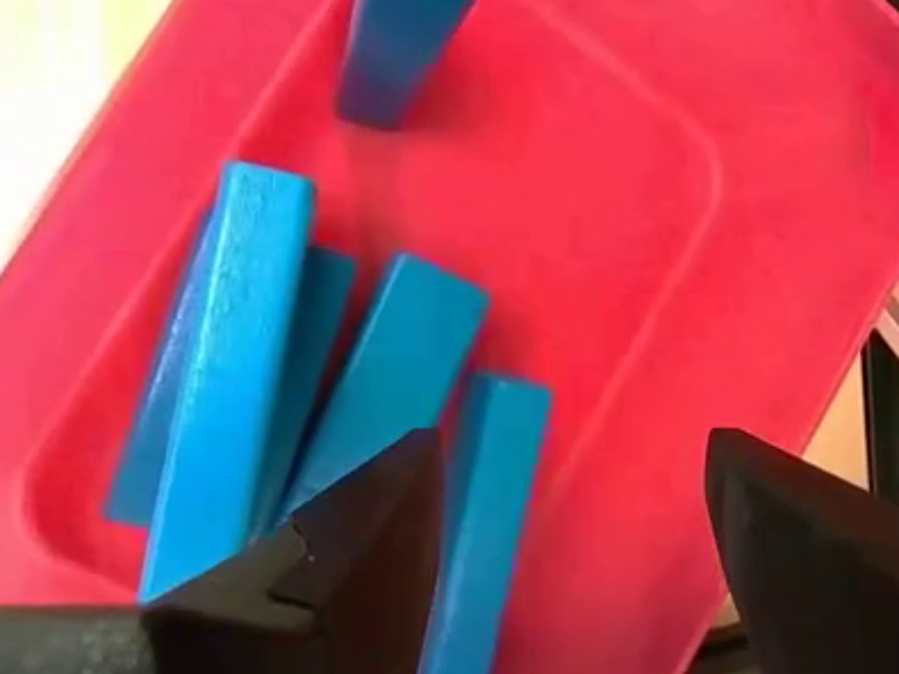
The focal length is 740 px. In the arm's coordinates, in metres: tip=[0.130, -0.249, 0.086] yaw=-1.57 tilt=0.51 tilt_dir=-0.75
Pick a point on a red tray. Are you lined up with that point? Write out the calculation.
Red tray: at (667, 165)
Spot straight below the gripper: (462, 428)
Offset right in the image ≈ 0.062 m
Offset up in the image ≈ 0.065 m
Image right, in the arm's axes = (cos(yaw), sin(yaw)) = (cos(-1.57), sin(-1.57)) = (0.001, -1.000)
Image up, in the arm's axes = (-sin(yaw), cos(yaw)) = (1.000, 0.001)
Move = offset right × image right + offset up × image up = 0.062 × (0.001, -1.000) + 0.065 × (1.000, 0.001) = (0.065, -0.062) m
Goal = tip + move = (0.130, -0.249) + (0.065, -0.062) = (0.195, -0.311) m
Length of the move = √(0.065² + (-0.062)²) = 0.090 m
Lined up (within 0.02 m)? 0.090 ≥ 0.02, so no
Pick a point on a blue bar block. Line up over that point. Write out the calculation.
Blue bar block: at (506, 408)
Spot straight below the gripper: (462, 428)
Offset right in the image ≈ 0.009 m
Offset up in the image ≈ 0.004 m
Image right, in the arm's axes = (cos(yaw), sin(yaw)) = (cos(-1.57), sin(-1.57)) = (0.001, -1.000)
Image up, in the arm's axes = (-sin(yaw), cos(yaw)) = (1.000, 0.001)
Move = offset right × image right + offset up × image up = 0.009 × (0.001, -1.000) + 0.004 × (1.000, 0.001) = (0.004, -0.009) m
Goal = tip + move = (0.130, -0.249) + (0.004, -0.009) = (0.134, -0.258) m
Length of the move = √(0.004² + (-0.009)²) = 0.010 m
Lined up before moving (within 0.02 m)? 0.010 < 0.02, so yes
